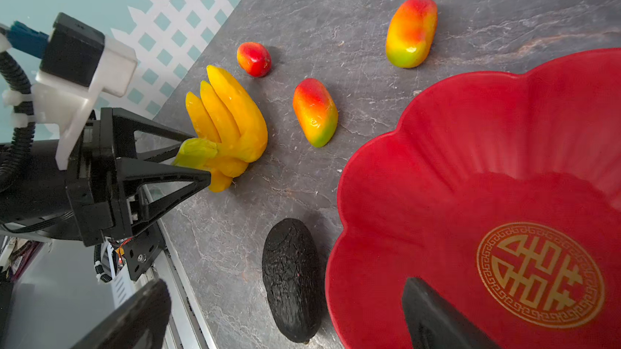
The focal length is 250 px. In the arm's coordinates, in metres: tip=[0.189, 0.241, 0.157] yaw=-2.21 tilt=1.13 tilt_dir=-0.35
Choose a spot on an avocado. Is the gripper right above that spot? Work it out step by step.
Avocado: at (290, 259)
Going straight down, the gripper lands at: (365, 310)
Gap right in the picture ≈ -0.055 m
Gap up in the picture ≈ 0.037 m
Picture right, in the arm's axes = (cos(yaw), sin(yaw)) = (cos(-2.21), sin(-2.21)) = (-0.597, -0.803)
Picture up, in the arm's axes = (-sin(yaw), cos(yaw)) = (0.803, -0.597)
Move = gap right × picture right + gap up × picture up = -0.055 × (-0.597, -0.803) + 0.037 × (0.803, -0.597) = (0.063, 0.022) m
Goal = tip + move = (0.189, 0.241) + (0.063, 0.022) = (0.252, 0.263) m
Length of the move = √(0.063² + 0.022²) = 0.067 m
Lined up (within 0.02 m)? 0.067 ≥ 0.02, so no
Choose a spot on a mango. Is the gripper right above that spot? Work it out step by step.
Mango: at (413, 23)
Going straight down, the gripper lands at: (365, 310)
Gap right in the picture ≈ 0.095 m
Gap up in the picture ≈ 0.234 m
Picture right, in the arm's axes = (cos(yaw), sin(yaw)) = (cos(-2.21), sin(-2.21)) = (-0.597, -0.803)
Picture up, in the arm's axes = (-sin(yaw), cos(yaw)) = (0.803, -0.597)
Move = gap right × picture right + gap up × picture up = 0.095 × (-0.597, -0.803) + 0.234 × (0.803, -0.597) = (0.131, -0.216) m
Goal = tip + move = (0.189, 0.241) + (0.131, -0.216) = (0.320, 0.025) m
Length of the move = √(0.131² + (-0.216)²) = 0.253 m
Lined up (within 0.02 m)? 0.253 ≥ 0.02, so no
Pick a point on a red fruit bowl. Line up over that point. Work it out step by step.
Red fruit bowl: at (492, 200)
Going straight down, the gripper lands at: (365, 310)
Gap right in the picture ≈ 0.101 m
Gap up in the picture ≈ 0.067 m
Picture right, in the arm's axes = (cos(yaw), sin(yaw)) = (cos(-2.21), sin(-2.21)) = (-0.597, -0.803)
Picture up, in the arm's axes = (-sin(yaw), cos(yaw)) = (0.803, -0.597)
Move = gap right × picture right + gap up × picture up = 0.101 × (-0.597, -0.803) + 0.067 × (0.803, -0.597) = (-0.006, -0.121) m
Goal = tip + move = (0.189, 0.241) + (-0.006, -0.121) = (0.183, 0.120) m
Length of the move = √((-0.006)² + (-0.121)²) = 0.121 m
Lined up to begin with (within 0.02 m)? 0.121 ≥ 0.02, so no
